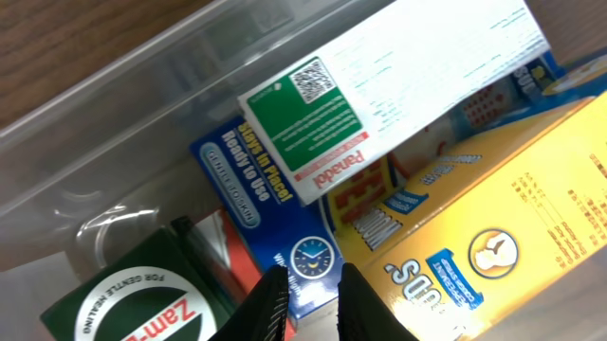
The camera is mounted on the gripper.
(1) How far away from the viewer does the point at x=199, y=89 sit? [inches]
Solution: roughly 7.0 in
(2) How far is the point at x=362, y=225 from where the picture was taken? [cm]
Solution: roughly 13.6 cm
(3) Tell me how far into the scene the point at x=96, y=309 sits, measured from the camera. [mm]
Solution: roughly 119 mm
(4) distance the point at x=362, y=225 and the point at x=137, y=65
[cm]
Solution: roughly 15.5 cm
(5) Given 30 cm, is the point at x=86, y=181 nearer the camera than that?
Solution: yes
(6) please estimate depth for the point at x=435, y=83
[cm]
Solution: roughly 12.4 cm
